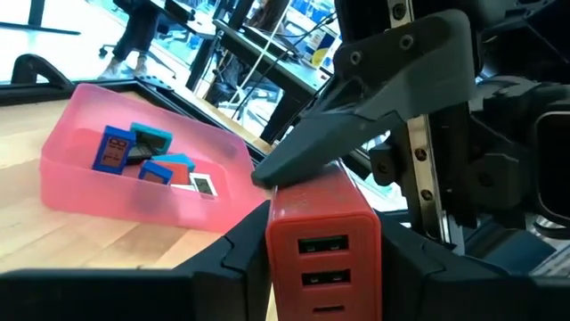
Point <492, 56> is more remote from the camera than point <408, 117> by 3.6 inches.
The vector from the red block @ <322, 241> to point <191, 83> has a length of 90.9 inches.
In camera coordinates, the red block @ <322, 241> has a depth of 2.8 inches.
